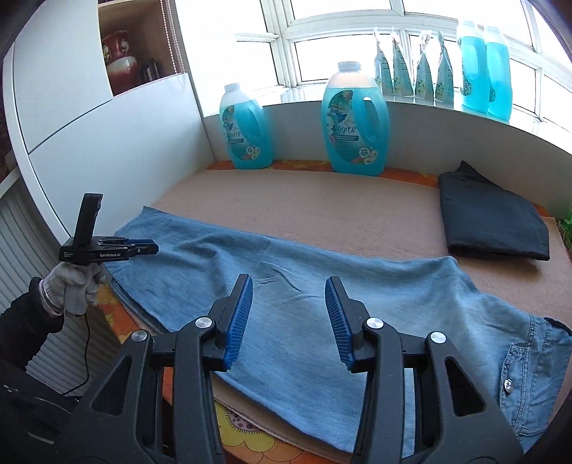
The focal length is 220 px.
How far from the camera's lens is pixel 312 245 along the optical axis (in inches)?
13.89

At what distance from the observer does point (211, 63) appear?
0.65m

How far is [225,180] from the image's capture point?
2.064ft

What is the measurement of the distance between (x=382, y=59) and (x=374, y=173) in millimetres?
358

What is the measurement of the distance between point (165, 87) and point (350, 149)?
24.09 inches

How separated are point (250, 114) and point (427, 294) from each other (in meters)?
0.60

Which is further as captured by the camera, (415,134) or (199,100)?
(199,100)

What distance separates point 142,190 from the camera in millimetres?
566

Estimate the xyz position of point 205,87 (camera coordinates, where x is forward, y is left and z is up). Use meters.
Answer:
(0.665, 0.306, 0.527)

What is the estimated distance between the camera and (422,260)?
0.844ft

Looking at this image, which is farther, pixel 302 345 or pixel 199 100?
pixel 199 100

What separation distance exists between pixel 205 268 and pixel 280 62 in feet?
4.32

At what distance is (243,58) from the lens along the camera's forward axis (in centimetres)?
85.3

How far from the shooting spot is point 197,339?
0.07m

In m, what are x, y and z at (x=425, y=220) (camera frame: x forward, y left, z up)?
(0.340, -0.248, 0.012)

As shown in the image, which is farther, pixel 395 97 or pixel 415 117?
pixel 395 97

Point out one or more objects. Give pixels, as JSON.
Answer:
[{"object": "buttoned pocket", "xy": [515, 361]}, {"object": "jeans", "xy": [322, 286]}, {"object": "folded black garment", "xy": [493, 228]}]

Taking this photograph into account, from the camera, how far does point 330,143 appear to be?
0.50m
